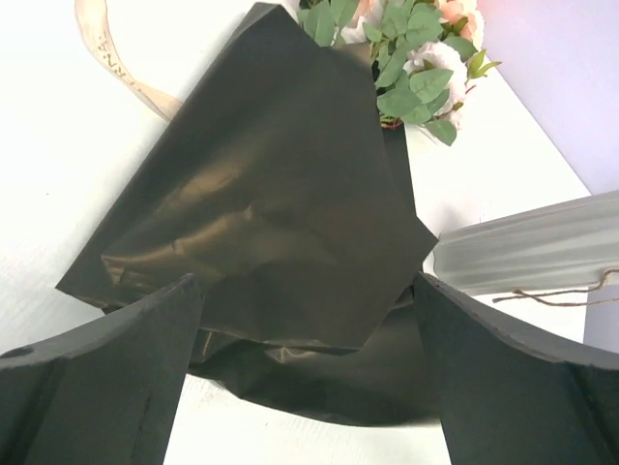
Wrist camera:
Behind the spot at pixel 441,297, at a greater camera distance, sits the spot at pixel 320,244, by nineteen centimetres.
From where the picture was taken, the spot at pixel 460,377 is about ten centimetres away.
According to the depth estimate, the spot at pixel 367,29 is forty-three centimetres from the camera.
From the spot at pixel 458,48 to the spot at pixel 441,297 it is forty-five centimetres.
